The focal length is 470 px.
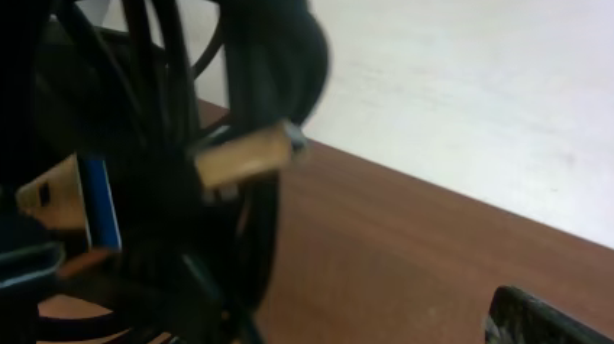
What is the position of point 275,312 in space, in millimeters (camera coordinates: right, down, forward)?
(-33, 145, 495)

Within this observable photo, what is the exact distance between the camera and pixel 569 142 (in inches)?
21.02

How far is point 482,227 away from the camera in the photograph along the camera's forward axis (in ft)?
1.964

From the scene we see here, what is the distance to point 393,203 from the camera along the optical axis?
0.631 m

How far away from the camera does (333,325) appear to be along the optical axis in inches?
19.09

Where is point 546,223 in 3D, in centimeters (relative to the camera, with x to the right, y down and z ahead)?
(28.8, 6.1, 60.0)

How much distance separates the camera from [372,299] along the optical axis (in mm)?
512

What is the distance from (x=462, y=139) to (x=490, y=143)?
0.106ft

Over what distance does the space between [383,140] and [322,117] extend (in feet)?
0.330

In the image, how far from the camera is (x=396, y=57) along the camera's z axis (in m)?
0.594

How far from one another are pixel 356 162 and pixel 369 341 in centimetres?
29.3

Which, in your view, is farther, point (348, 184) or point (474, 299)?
point (348, 184)

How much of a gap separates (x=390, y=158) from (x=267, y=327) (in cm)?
31.1

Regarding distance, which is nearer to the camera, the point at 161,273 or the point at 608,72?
the point at 161,273

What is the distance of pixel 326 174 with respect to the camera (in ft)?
2.238

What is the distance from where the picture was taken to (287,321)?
0.488 m

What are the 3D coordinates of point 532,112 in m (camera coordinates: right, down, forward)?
(0.247, -0.067, 0.538)

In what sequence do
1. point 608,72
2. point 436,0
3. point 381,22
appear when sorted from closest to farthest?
1. point 608,72
2. point 436,0
3. point 381,22

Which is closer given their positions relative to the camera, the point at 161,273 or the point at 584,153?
the point at 161,273

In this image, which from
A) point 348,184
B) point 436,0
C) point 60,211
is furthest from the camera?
point 348,184

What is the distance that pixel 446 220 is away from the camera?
607 mm

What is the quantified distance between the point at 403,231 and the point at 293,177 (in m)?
0.174

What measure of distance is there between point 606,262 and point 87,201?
598 mm
